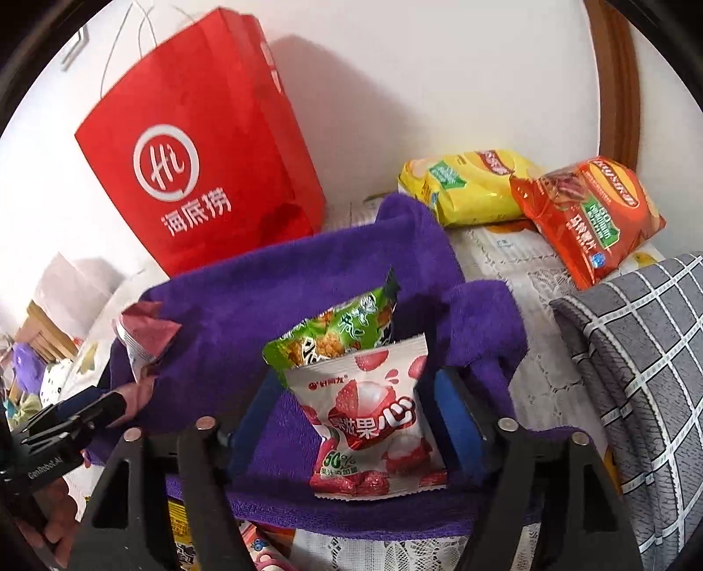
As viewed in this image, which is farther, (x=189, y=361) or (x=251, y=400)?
(x=189, y=361)

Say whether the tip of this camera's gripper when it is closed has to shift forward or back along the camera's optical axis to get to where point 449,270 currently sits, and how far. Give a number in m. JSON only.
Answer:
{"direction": "forward", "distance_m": 0.026}

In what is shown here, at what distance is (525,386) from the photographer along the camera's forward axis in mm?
125

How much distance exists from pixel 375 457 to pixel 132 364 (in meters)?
0.224

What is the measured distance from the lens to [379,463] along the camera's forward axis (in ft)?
0.342

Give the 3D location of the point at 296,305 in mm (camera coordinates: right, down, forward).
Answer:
(-48, 4, 215)

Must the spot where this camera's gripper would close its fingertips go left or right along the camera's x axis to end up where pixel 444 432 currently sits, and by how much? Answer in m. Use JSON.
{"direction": "right", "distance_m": 0.039}

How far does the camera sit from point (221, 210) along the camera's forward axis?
23.6 cm

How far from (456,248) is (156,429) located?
30.0cm

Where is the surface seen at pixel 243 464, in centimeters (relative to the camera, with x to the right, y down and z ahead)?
(-3.5, 5.1, 6.7)

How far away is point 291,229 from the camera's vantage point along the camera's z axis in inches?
10.33

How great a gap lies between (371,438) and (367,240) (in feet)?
0.509

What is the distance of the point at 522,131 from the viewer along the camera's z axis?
268 mm

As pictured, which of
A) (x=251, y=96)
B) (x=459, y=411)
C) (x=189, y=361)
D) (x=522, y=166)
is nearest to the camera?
(x=459, y=411)

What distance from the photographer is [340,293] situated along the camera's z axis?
211mm

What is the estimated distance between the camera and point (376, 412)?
0.110 metres

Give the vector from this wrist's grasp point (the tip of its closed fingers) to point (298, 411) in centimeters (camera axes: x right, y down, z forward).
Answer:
(-3.5, 2.9, 1.8)

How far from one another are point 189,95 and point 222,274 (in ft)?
0.577

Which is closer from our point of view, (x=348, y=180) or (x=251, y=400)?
(x=251, y=400)

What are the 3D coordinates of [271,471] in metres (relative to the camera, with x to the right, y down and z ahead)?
(-0.047, 0.095, 0.123)

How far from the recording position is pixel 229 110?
0.164 metres

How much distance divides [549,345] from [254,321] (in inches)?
8.66

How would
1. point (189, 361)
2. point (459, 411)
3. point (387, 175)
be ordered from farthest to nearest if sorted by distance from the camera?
point (387, 175)
point (189, 361)
point (459, 411)

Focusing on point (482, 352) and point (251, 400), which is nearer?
point (251, 400)

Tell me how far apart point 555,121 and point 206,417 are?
480mm

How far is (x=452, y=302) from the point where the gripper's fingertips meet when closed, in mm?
60

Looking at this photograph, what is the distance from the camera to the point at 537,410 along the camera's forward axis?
0.372ft
